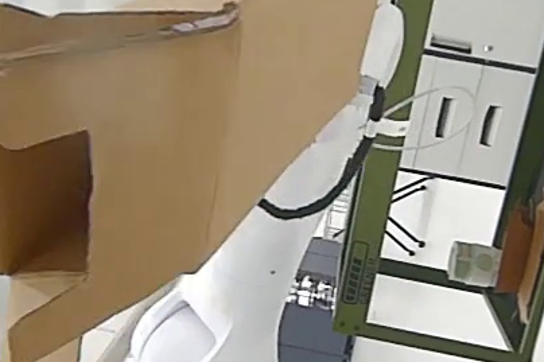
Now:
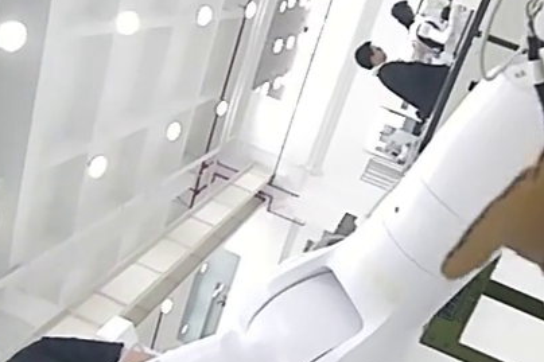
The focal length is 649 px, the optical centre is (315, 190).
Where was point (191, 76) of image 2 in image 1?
hidden
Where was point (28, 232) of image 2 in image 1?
out of view
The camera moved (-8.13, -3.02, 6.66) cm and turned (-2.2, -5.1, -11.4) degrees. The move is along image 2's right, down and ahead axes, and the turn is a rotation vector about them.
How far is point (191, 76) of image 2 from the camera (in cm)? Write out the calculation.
In image 1: hidden, so can't triangulate
Depth by eye: about 674.0 cm
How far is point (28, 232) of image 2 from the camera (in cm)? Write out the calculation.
In image 1: out of view, so can't triangulate
Depth by eye: about 546.6 cm
